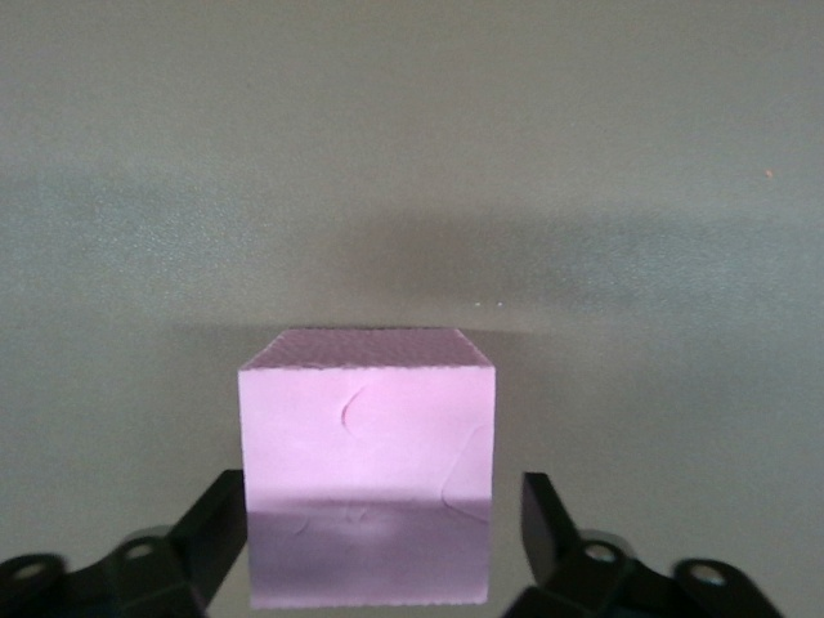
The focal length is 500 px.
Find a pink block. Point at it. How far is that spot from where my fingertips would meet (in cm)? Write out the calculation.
Where the fingertips would meet: at (384, 503), depth ≈ 16.4 cm
Pink block: at (367, 424), depth ≈ 11.9 cm
Forward = object depth − fingertip depth = 11.9 − 16.4 = -4.5 cm
Right of the fingertips ≈ -0.1 cm
Down from the fingertips ≈ -3.6 cm
Total distance = √(forward² + right² + down²) = √((-4.5)² + (-0.1)² + (-3.6)²) = 5.8 cm
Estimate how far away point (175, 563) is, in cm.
10.3
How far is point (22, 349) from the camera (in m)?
0.170
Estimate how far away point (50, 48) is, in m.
0.158
